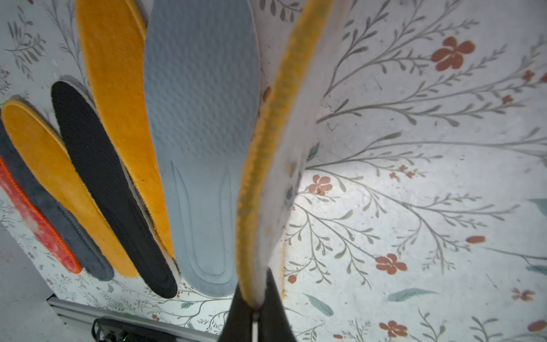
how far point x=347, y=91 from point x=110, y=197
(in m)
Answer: Straight line: 0.249 m.
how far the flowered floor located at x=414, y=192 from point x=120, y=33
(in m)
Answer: Straight line: 0.219 m.
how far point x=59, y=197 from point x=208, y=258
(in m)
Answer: Straight line: 0.224 m.
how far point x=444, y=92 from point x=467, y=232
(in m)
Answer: Straight line: 0.080 m.
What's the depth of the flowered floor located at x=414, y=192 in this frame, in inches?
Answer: The camera is 4.6 in from the flowered floor located at x=414, y=192.
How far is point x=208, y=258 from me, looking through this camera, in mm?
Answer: I'd estimate 186 mm.
